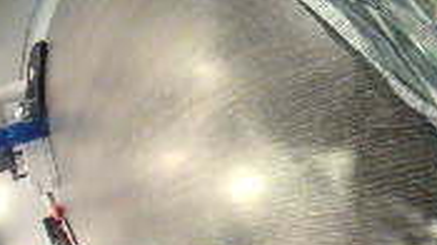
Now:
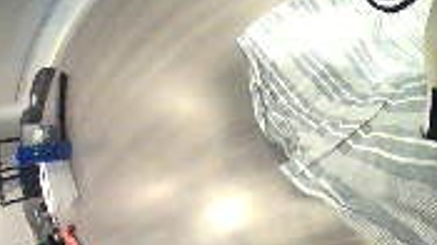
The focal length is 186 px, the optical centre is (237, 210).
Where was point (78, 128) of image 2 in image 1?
[57, 105]
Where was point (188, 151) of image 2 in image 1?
[122, 126]
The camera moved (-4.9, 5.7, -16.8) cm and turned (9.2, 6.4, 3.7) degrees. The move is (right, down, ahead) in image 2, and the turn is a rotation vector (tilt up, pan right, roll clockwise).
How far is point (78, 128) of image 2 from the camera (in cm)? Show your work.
Same point in image 1: (57, 105)
Lens distortion: too large to triangulate
Depth ~ 49.0 cm
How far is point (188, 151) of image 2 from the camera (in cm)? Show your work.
Same point in image 1: (122, 126)
Lens distortion: too large to triangulate
Depth ~ 32.6 cm
